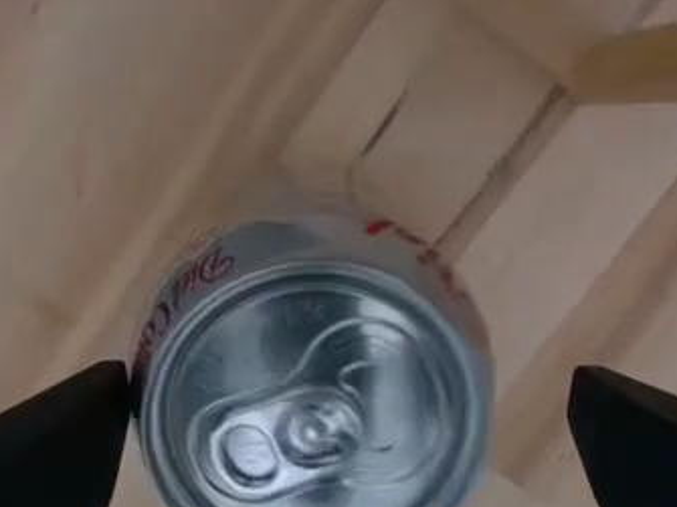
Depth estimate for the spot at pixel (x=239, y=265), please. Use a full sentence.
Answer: The picture puts the spot at pixel (x=239, y=265) at a depth of 3.7 inches.
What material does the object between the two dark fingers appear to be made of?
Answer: Metal, probably aluminium
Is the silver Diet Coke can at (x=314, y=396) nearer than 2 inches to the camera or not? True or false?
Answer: False.
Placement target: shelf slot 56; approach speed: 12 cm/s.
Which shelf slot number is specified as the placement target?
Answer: Slot 56
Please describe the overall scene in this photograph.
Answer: A silver drink can with red lettering is seen from above, with its top and pull tab facing the camera. Two dark gripper fingers are visible on either side of it. The background consists of pale, wood-like surfaces with several diagonal edges and is somewhat blurred.
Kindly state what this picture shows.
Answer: The picture shows a silver drink can, viewed from above, between two black gripper fingers against a pale, wood-like background.
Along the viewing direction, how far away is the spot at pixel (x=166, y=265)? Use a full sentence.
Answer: The depth of the spot at pixel (x=166, y=265) is 8.3 inches.
